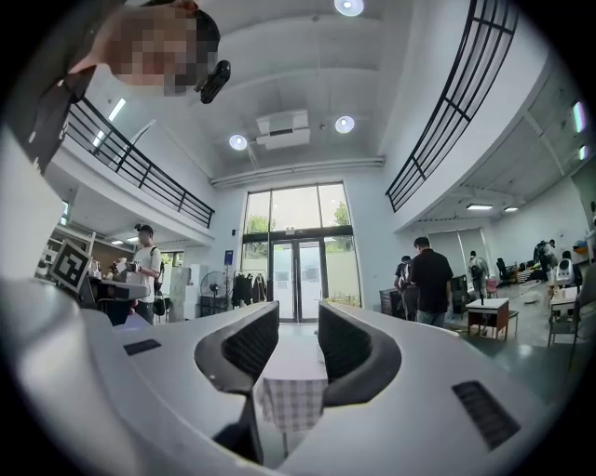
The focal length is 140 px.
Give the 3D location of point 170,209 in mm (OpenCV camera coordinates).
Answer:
(-2933, -582, 2577)

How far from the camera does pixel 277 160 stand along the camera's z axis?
180.40 inches

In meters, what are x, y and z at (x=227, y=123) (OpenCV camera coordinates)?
(-2.137, -3.402, 3.355)

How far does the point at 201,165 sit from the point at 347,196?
187.21 inches

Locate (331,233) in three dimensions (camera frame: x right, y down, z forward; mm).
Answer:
(964, -29, 3937)

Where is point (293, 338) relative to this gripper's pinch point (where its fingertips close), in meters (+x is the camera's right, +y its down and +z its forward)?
(-0.025, 0.731, 0.812)

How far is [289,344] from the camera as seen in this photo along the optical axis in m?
0.820

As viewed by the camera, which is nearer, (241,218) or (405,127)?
(405,127)

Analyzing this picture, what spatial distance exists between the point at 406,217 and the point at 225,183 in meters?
5.532

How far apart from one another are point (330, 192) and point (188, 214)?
14.372 feet

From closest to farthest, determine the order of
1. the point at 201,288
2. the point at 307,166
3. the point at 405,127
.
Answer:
1. the point at 405,127
2. the point at 201,288
3. the point at 307,166

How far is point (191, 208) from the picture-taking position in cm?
346.2

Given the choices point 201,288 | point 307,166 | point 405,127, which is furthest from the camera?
point 307,166

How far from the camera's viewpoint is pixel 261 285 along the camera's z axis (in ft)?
11.249

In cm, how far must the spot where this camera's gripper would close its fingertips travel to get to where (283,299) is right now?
392.1

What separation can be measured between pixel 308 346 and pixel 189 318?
4093 mm

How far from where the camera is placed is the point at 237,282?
11.256ft

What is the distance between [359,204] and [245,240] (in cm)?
367.4

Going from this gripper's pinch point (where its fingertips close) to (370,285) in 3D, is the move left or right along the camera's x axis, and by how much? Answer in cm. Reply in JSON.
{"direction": "right", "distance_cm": 183.0}

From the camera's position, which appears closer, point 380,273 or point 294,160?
point 380,273

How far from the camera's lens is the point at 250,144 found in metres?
4.008

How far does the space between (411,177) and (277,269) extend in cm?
417.3

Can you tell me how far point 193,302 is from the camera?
3.141 metres

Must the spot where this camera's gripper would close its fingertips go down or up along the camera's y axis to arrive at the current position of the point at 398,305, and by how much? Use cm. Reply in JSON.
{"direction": "down", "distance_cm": 135.5}

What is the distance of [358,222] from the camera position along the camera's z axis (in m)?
3.796

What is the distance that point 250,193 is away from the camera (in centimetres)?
487.5
